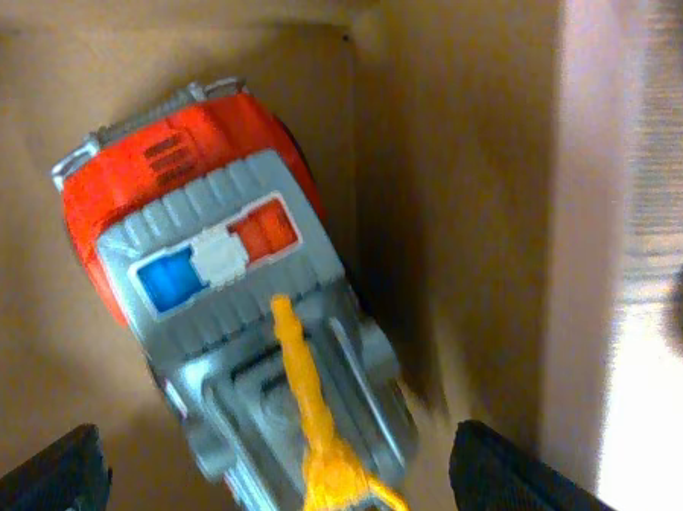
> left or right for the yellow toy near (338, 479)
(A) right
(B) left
(A)
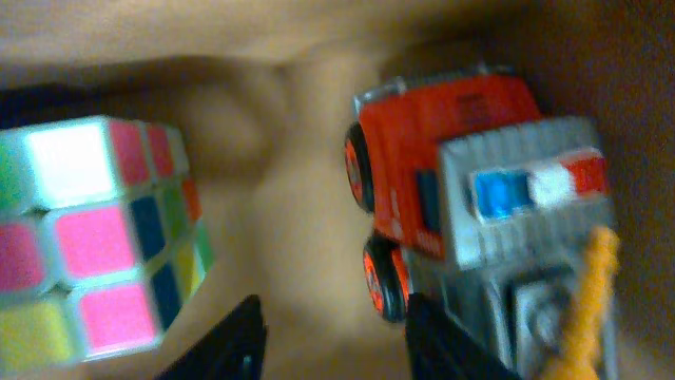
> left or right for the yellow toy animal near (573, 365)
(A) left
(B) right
(B)
